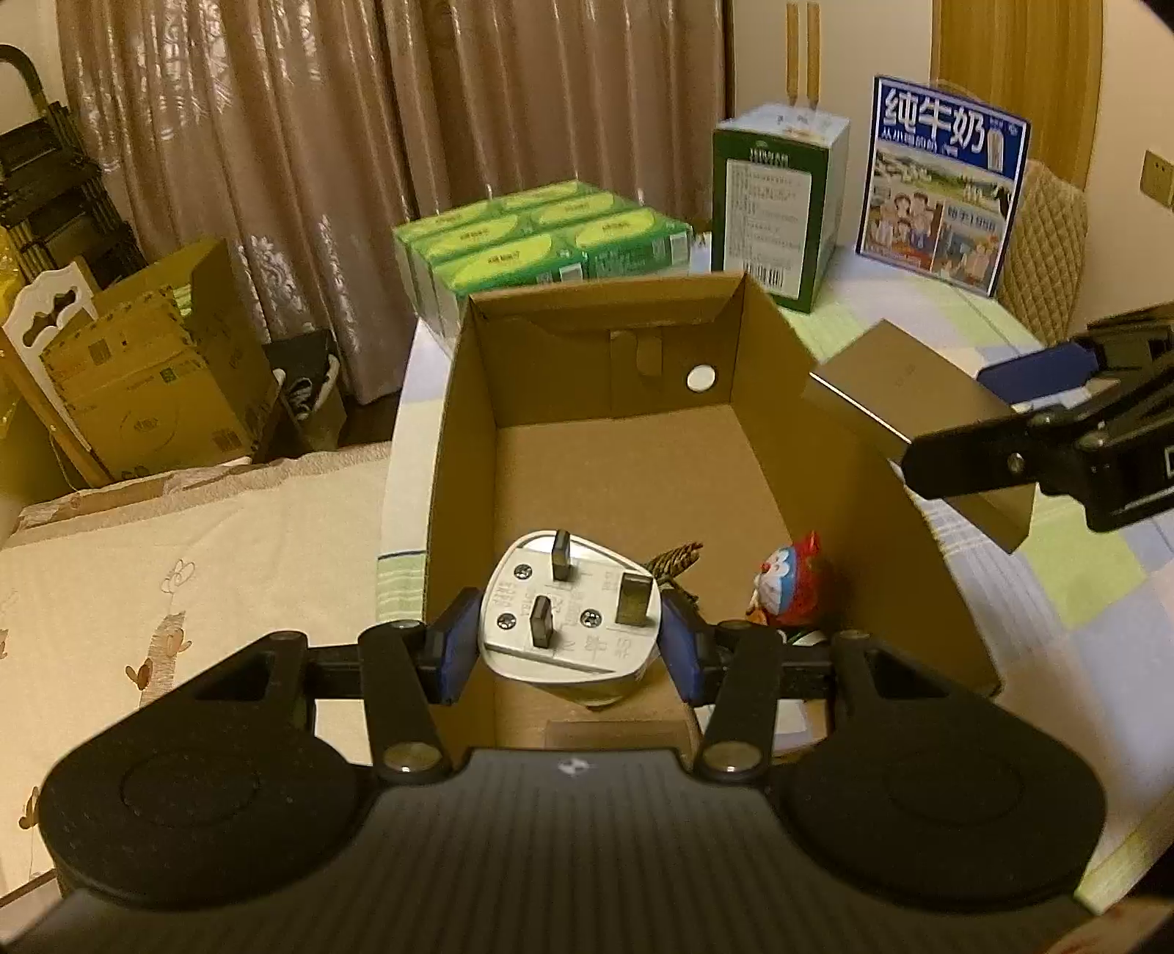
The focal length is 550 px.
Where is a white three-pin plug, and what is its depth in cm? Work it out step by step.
Position in the image: (569, 624)
Edges: (486, 588), (656, 646)
Span in pixels = √((656 - 486)² + (646 - 588)²) = 180 px
Real span ≈ 4.8 cm
Distance from the camera = focal length × real span / span in pixels = 550 × 4.8 / 180 = 14.7 cm
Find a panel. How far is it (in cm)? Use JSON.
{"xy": [910, 396], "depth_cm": 16.1}
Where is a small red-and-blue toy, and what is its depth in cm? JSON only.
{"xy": [785, 583], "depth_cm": 27.2}
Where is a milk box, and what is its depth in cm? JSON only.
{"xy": [946, 183], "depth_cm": 54.0}
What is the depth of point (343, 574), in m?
0.704
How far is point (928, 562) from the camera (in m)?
0.200
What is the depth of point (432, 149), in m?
1.184
